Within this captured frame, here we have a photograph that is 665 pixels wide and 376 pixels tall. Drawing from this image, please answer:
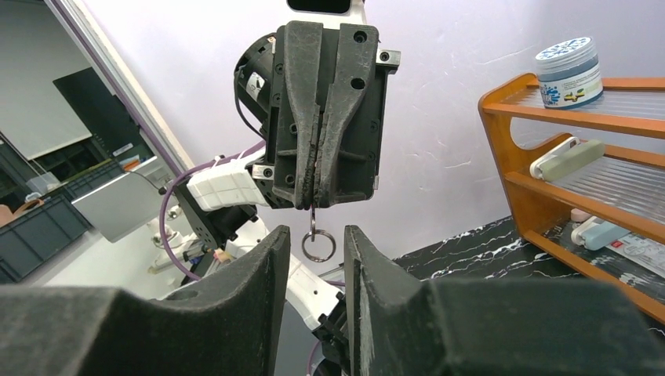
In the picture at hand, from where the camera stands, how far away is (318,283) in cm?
53.5

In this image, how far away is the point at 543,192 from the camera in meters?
0.526

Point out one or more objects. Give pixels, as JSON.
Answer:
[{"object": "key", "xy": [312, 215]}]

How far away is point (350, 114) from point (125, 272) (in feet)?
7.850

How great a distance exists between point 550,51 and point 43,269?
2618 mm

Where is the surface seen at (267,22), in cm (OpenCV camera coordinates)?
(-12.7, -32.5, 64.9)

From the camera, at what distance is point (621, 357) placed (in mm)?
29

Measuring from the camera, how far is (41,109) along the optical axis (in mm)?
2672

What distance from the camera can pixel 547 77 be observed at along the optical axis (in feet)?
1.396

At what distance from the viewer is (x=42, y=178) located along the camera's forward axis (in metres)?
2.513

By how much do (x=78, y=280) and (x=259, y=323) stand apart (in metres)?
2.524

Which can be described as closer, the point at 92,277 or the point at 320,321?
the point at 320,321

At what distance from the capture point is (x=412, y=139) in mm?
743

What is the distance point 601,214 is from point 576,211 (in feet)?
0.570

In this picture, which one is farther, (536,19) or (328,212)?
(328,212)

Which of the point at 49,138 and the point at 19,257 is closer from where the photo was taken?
the point at 19,257

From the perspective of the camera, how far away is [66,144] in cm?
276.5

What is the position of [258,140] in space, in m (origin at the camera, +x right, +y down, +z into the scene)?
(-0.163, -0.111, 0.743)
